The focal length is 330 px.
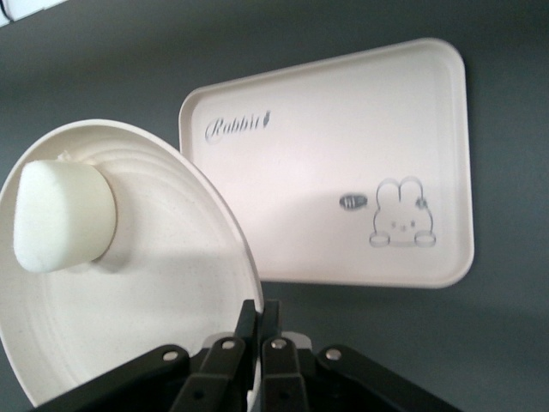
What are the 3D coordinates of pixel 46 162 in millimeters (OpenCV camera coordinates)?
(-112, -22, 160)

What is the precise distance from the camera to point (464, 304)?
0.290 metres

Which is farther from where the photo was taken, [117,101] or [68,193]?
[117,101]

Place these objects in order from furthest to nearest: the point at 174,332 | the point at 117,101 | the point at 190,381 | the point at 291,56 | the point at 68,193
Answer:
the point at 117,101 > the point at 291,56 > the point at 174,332 > the point at 68,193 > the point at 190,381

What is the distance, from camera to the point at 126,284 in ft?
0.623

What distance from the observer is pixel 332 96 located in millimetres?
331

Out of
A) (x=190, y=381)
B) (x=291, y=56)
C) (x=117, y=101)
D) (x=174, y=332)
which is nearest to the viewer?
(x=190, y=381)

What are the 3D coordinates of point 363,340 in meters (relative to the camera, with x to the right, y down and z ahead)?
(0.085, 0.131, 0.325)

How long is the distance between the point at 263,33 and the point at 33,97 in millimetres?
392

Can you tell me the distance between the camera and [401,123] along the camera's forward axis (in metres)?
0.307

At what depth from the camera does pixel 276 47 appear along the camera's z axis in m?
0.353

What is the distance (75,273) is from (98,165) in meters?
0.070

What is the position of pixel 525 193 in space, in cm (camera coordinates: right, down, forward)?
(20.5, -1.1, 27.1)

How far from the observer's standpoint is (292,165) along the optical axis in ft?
1.140

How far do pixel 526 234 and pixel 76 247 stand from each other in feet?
1.066

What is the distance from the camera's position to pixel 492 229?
28.1 centimetres

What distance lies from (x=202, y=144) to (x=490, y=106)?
11.47 inches

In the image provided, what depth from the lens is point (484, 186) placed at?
0.927 ft

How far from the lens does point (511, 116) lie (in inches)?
10.79

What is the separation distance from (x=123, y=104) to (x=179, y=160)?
34.9 centimetres

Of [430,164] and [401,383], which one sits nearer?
[401,383]

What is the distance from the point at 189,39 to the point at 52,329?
1.111ft

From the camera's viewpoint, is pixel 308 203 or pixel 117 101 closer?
pixel 308 203
